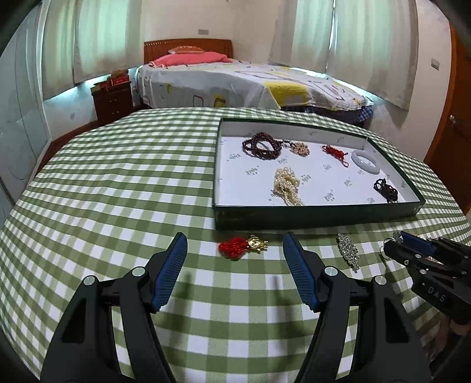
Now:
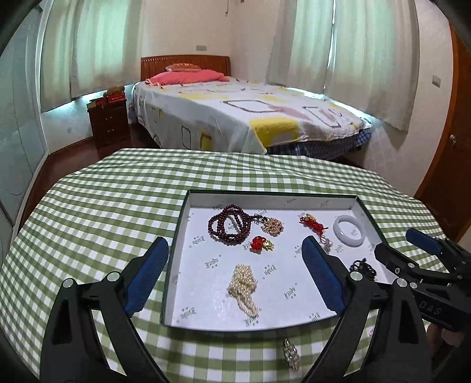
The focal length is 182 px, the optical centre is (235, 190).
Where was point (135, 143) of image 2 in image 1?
hidden
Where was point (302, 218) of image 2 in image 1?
[324, 147]
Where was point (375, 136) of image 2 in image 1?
[377, 114]
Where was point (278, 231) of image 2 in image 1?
[306, 152]
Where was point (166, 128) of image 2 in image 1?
[175, 102]
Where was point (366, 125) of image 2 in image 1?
[368, 103]
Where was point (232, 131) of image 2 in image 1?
[247, 91]
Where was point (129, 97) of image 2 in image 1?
[133, 80]
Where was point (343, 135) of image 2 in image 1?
[347, 108]
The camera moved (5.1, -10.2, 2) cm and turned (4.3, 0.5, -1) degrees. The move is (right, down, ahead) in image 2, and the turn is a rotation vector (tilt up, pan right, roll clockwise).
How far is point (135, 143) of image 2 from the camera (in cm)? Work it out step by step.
Same point in image 1: hidden, so can't triangulate
Estimated depth ≈ 166.1 cm
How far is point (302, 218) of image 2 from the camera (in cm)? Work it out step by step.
Same point in image 1: (324, 147)
Lens distortion: too large to triangulate
Estimated depth ≈ 29.0 cm
